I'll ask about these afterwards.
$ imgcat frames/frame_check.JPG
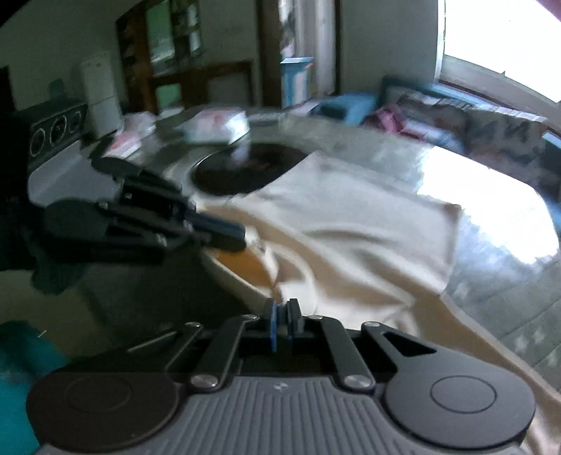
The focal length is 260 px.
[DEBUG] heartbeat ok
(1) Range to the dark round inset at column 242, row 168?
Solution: Roughly 43.6 cm.
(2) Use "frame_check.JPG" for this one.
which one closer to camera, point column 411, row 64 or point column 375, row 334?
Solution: Point column 375, row 334 is closer to the camera.
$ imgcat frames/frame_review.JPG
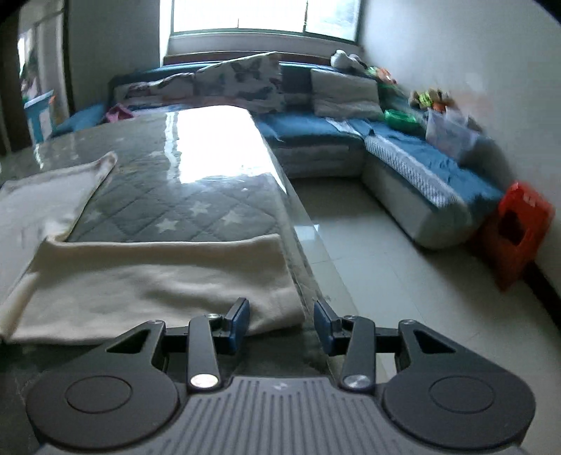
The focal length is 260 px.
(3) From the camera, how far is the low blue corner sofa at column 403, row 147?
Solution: The low blue corner sofa at column 403, row 147 sits about 134.0 cm away.
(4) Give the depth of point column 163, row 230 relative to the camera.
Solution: 22.8 cm, roughly.
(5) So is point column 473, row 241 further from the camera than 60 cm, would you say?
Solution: Yes
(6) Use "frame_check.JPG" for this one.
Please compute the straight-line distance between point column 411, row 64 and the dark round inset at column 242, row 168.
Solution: ~180.3 cm
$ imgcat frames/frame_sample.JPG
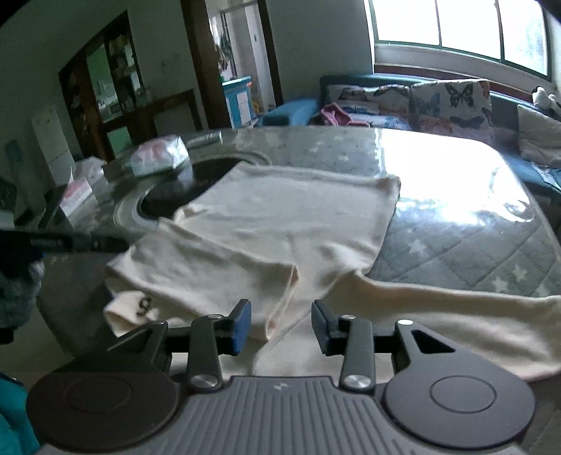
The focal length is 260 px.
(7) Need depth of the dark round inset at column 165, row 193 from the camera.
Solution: I'd estimate 45.5 cm.
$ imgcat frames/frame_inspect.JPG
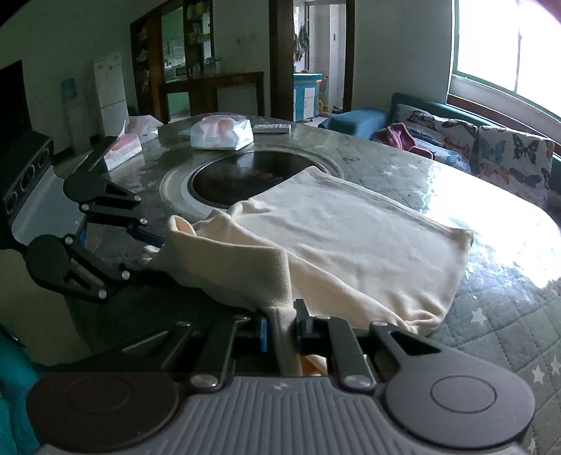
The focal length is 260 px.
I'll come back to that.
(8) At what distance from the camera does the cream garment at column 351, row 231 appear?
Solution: About 30.3 cm from the camera.
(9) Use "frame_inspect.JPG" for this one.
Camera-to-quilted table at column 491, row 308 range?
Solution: Approximately 20.7 cm.
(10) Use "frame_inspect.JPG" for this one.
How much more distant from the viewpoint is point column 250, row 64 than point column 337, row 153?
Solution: 153.8 cm farther.
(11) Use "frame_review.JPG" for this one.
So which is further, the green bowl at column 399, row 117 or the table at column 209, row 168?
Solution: My answer is the green bowl.
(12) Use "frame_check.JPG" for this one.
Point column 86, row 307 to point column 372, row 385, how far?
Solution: It's about 30.0 cm.
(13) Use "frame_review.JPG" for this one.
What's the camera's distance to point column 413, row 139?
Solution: About 147.1 cm from the camera.
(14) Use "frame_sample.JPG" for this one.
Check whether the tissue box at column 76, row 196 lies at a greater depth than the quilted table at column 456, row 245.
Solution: Yes
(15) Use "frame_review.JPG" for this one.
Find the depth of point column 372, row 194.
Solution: It's 160.6 cm away.
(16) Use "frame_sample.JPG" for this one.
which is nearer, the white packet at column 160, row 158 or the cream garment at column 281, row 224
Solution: The nearer one is the cream garment.
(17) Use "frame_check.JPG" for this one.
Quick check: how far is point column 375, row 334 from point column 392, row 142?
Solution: Roughly 55.5 cm in a straight line.
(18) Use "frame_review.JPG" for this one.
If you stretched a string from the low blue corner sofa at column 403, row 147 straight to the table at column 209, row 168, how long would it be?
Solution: Straight line: 138.7 cm.
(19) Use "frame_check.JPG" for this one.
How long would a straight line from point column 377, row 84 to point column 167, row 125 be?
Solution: Roughly 165.8 cm.
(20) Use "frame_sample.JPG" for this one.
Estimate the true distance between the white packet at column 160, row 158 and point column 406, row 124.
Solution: Looks like 152.5 cm.
